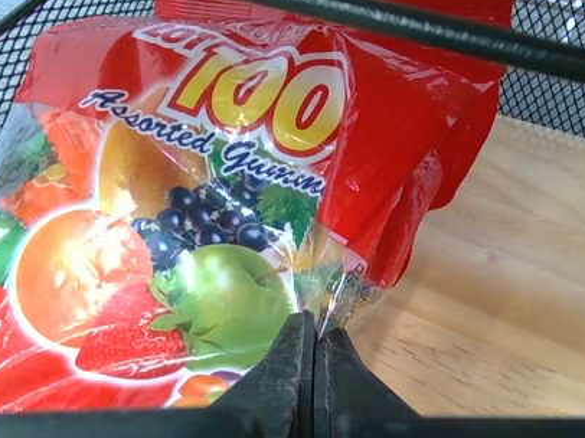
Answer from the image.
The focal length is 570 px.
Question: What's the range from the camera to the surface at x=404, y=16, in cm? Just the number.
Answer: 6

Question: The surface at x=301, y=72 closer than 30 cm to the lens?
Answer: Yes

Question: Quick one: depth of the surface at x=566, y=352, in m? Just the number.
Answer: 0.18

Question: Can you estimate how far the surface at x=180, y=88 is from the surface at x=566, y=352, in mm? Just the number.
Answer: 149

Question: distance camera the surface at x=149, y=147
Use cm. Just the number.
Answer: 16

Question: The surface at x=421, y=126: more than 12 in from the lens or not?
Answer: No

